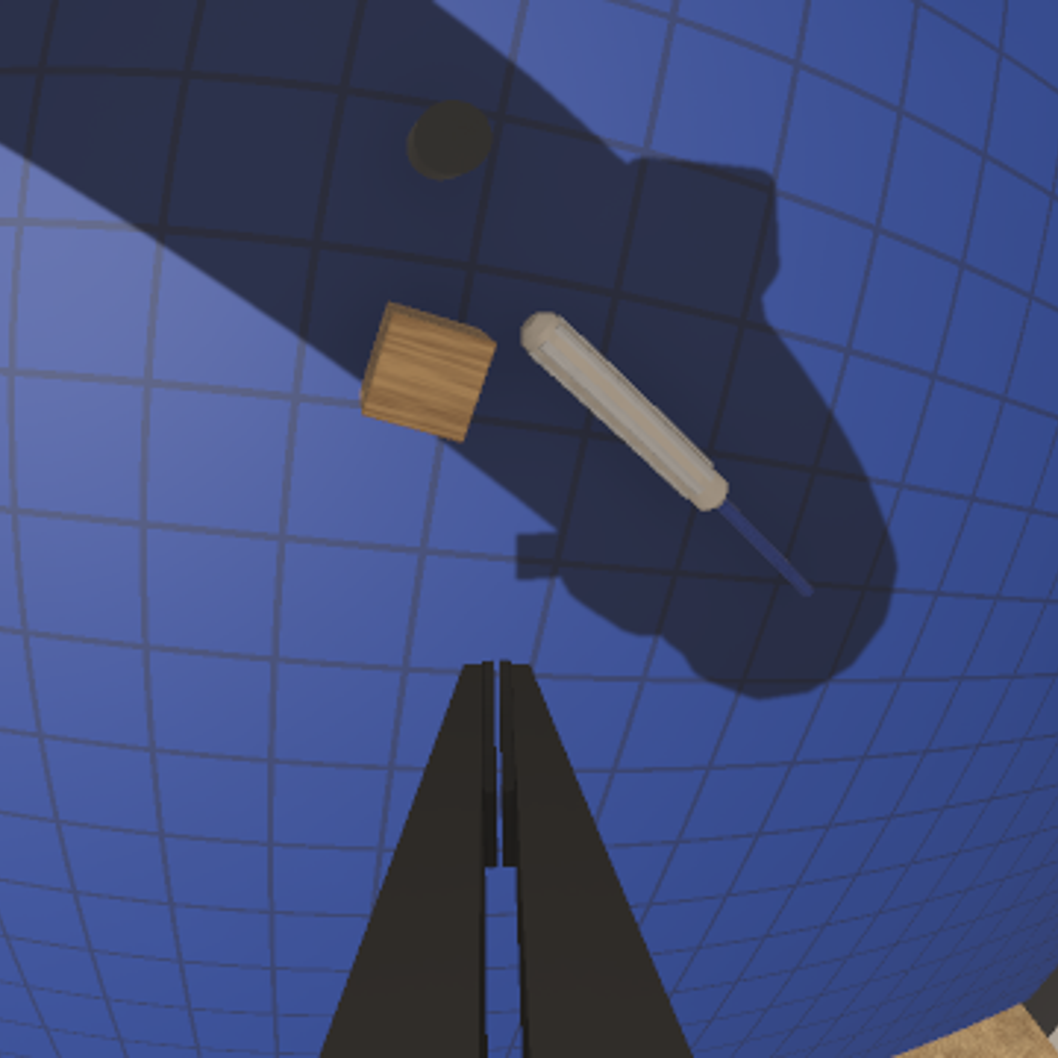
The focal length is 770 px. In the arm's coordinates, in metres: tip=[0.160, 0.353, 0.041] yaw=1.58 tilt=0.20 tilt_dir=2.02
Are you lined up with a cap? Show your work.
Cap: at (448, 139)
Spot straight below the gripper: (419, 457)
Error right in the picture ~ 0.007 m
Error up in the picture ~ 0.081 m
Picture right, in the arm's axes = (cos(yaw), sin(yaw)) = (cos(1.58), sin(1.58)) = (-0.009, 1.000)
Picture up, in the arm's axes = (-sin(yaw), cos(yaw)) = (-1.000, -0.009)
Move = error right * picture right + error up * picture up = 0.007 * (-0.009, 1.000) + 0.081 * (-1.000, -0.009) = (-0.081, 0.006) m
New position = tip + move = (0.160, 0.353) + (-0.081, 0.006) = (0.079, 0.359) m
Distance to move = sqrt((-0.081)**2 + 0.006**2) = 0.081 m
Lined up (within 0.02 m)? 0.081 >= 0.02, so no
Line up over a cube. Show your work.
Cube: at (424, 371)
Spot straight below the gripper: (419, 457)
Error right in the picture ~ 0.000 m
Error up in the picture ~ 0.028 m
Picture right, in the arm's axes = (cos(yaw), sin(yaw)) = (cos(1.58), sin(1.58)) = (-0.009, 1.000)
Picture up, in the arm's axes = (-sin(yaw), cos(yaw)) = (-1.000, -0.009)
Move = error right * picture right + error up * picture up = 0.000 * (-0.009, 1.000) + 0.028 * (-1.000, -0.009) = (-0.028, 0.000) m
New position = tip + move = (0.160, 0.353) + (-0.028, 0.000) = (0.132, 0.353) m
Distance to move = sqrt((-0.028)**2 + 0.000**2) = 0.028 m
Lined up before moving (within 0.02 m)? 0.028 >= 0.02, so no
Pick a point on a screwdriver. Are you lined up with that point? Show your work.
Screwdriver: at (642, 427)
Spot straight below the gripper: (419, 457)
Error right in the picture ~ 0.058 m
Error up in the picture ~ 0.008 m
Picture right, in the arm's axes = (cos(yaw), sin(yaw)) = (cos(1.58), sin(1.58)) = (-0.009, 1.000)
Picture up, in the arm's axes = (-sin(yaw), cos(yaw)) = (-1.000, -0.009)
Move = error right * picture right + error up * picture up = 0.058 * (-0.009, 1.000) + 0.008 * (-1.000, -0.009) = (-0.009, 0.058) m
New position = tip + move = (0.160, 0.353) + (-0.009, 0.058) = (0.151, 0.411) m
Distance to move = sqrt((-0.009)**2 + 0.058**2) = 0.059 m
Lined up (within 0.02 m)? 0.059 >= 0.02, so no
